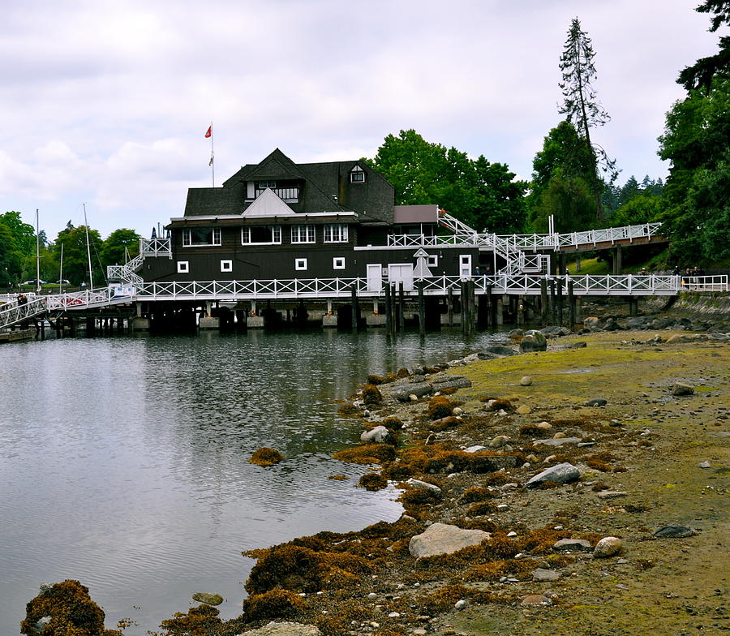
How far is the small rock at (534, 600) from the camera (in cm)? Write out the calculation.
Edges: (521, 601), (551, 600)
Physical span ≈ 33.9 cm
Apparent span = √((551 − 521)² + (601 − 600)²) = 30 px
Focal length ≈ 810 px
Distance from the camera = focal length × physical span ÷ apparent span = 810 × 33.9 ÷ 30 = 915.3 cm
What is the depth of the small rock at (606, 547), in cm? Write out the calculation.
Edges: (594, 547), (623, 547)
Physical span ≈ 35.6 cm
Apparent span = 623 − 594 = 29 px
Distance from the camera = focal length × physical span ÷ apparent span = 810 × 35.6 ÷ 29 = 994.3 cm
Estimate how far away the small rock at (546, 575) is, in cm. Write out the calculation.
Edges: (532, 573), (560, 577)
Physical span ≈ 34.0 cm
Apparent span = √((560 − 532)² + (577 − 573)²) = 28 px
Distance from the camera = focal length × physical span ÷ apparent span = 810 × 34.0 ÷ 28 = 983.6 cm
